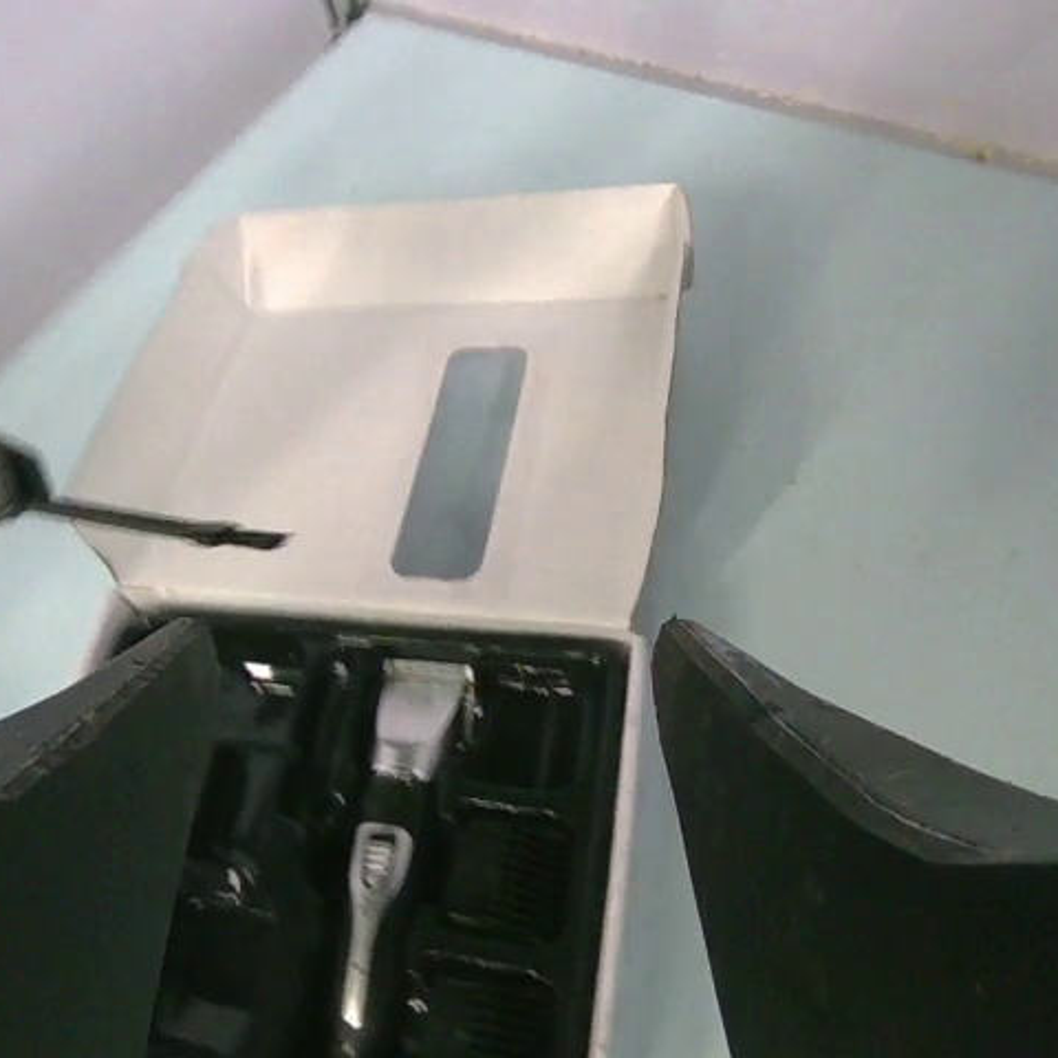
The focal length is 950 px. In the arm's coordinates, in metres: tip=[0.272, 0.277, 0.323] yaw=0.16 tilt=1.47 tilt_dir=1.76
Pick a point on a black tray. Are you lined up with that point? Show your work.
Black tray: pixel (532, 882)
Going straight down, the gripper lands at: (603, 937)
Error right in the picture ~ -0.027 m
Error up in the picture ~ 0.024 m
Picture right, in the arm's axes = (cos(yaw), sin(yaw)) = (cos(0.16), sin(0.16)) = (0.987, 0.159)
Picture up, in the arm's axes = (-sin(yaw), cos(yaw)) = (-0.159, 0.987)
Move = error right * picture right + error up * picture up = -0.027 * (0.987, 0.159) + 0.024 * (-0.159, 0.987) = (-0.030, 0.019) m
New position = tip + move = (0.272, 0.277) + (-0.030, 0.019) = (0.242, 0.296) m
Distance to move = sqrt((-0.030)**2 + 0.019**2) = 0.036 m
Lined up (within 0.02 m)? 0.036 >= 0.02, so no
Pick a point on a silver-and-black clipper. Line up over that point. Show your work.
Silver-and-black clipper: pixel (389, 849)
Going straight down, the gripper lands at: (603, 937)
Error right in the picture ~ -0.086 m
Error up in the picture ~ 0.039 m
Picture right, in the arm's axes = (cos(yaw), sin(yaw)) = (cos(0.16), sin(0.16)) = (0.987, 0.159)
Picture up, in the arm's axes = (-sin(yaw), cos(yaw)) = (-0.159, 0.987)
Move = error right * picture right + error up * picture up = -0.086 * (0.987, 0.159) + 0.039 * (-0.159, 0.987) = (-0.091, 0.025) m
New position = tip + move = (0.272, 0.277) + (-0.091, 0.025) = (0.181, 0.302) m
Distance to move = sqrt((-0.091)**2 + 0.025**2) = 0.094 m
Lined up already (within 0.02 m)? 0.094 >= 0.02, so no
